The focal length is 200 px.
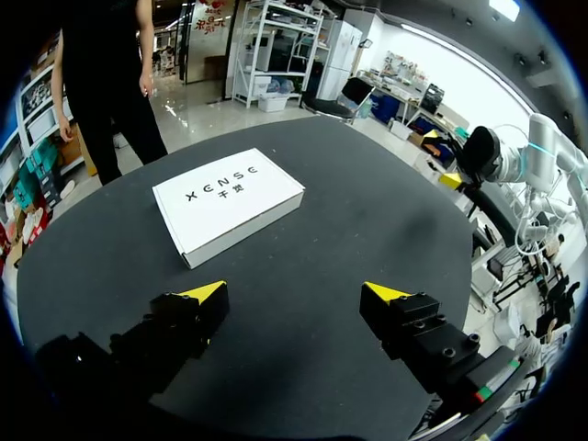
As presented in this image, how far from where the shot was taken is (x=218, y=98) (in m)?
2.73

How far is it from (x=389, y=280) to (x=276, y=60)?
10.450 ft

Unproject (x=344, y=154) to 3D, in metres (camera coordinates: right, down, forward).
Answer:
(0.129, -0.160, 0.480)

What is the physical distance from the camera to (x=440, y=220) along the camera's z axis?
394 millimetres

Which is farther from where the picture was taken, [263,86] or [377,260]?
[263,86]

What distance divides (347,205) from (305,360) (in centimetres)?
26.7

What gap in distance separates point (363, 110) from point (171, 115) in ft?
10.97

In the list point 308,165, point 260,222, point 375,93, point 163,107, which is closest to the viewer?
point 260,222

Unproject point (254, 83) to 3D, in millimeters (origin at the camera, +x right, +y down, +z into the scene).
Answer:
(-598, -1951, 2323)

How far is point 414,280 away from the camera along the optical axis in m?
0.27

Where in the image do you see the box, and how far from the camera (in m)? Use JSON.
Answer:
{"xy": [227, 203], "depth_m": 0.246}

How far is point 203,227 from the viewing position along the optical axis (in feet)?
0.71

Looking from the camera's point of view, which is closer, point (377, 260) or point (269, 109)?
point (377, 260)

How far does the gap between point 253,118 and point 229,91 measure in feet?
3.24

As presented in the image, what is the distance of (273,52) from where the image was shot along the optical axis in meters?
2.10

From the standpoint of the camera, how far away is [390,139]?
3.00 m

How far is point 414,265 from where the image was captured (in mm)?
287

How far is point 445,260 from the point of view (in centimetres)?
31.0
